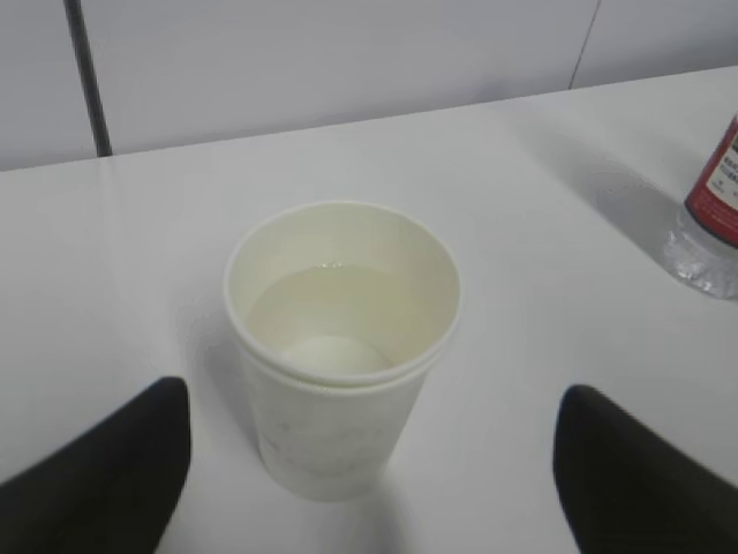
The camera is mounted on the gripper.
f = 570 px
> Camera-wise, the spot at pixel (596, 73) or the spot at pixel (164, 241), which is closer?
spot at pixel (164, 241)
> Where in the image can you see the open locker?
not found
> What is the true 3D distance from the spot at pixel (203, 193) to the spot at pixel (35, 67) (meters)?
0.107
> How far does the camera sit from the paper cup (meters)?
0.244
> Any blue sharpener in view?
nope
